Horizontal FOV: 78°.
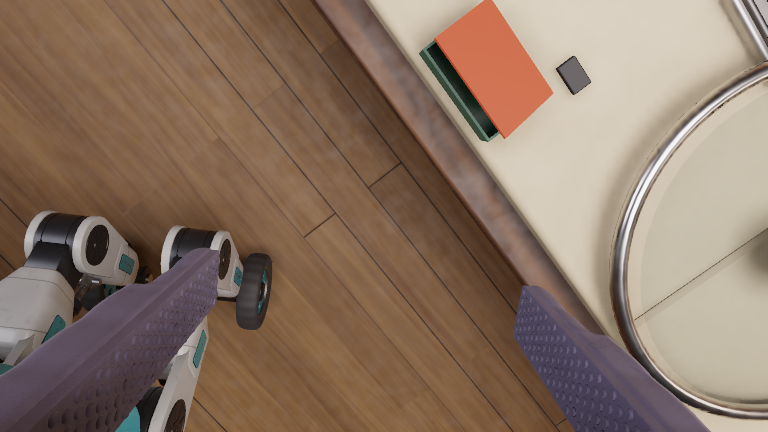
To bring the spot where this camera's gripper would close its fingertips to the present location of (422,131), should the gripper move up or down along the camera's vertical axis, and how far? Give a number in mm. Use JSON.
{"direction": "up", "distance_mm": 147}

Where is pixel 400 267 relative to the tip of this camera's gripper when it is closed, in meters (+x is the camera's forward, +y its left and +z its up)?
(1.230, -0.055, -0.121)

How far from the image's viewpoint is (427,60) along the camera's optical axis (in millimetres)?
553

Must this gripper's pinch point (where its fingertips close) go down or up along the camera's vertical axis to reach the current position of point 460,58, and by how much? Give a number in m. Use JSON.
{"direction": "up", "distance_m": 0.199}

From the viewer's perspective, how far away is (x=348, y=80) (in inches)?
51.91

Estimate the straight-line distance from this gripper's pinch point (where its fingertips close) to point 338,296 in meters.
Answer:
1.266

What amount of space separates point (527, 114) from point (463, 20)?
0.404ft

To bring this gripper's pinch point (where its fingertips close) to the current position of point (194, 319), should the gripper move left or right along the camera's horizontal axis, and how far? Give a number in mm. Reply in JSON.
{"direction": "left", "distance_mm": 63}

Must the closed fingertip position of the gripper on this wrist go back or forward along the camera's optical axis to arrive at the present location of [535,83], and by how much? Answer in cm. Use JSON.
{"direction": "forward", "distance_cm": 33.3}

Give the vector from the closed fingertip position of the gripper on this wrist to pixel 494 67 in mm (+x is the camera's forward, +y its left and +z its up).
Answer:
(313, -126, 195)

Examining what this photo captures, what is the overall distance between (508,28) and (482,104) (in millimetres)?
97

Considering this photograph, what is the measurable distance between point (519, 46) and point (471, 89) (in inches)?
3.38

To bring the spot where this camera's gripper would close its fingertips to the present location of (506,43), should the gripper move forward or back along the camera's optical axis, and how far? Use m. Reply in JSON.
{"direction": "forward", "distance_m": 0.322}

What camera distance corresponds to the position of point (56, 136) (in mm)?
1319

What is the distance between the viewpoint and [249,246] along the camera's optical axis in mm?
1404

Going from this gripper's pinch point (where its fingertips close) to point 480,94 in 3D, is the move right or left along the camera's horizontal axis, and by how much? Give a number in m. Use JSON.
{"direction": "right", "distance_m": 0.109}

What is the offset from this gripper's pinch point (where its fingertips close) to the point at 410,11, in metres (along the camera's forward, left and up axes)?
(0.358, -0.037, 0.275)

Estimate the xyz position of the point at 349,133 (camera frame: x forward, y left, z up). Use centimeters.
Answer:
(134.8, 9.7, 23.3)

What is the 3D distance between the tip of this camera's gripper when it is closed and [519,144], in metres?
0.450

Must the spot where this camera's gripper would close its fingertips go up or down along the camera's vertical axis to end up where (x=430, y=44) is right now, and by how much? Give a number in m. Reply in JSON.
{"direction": "up", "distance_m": 0.225}
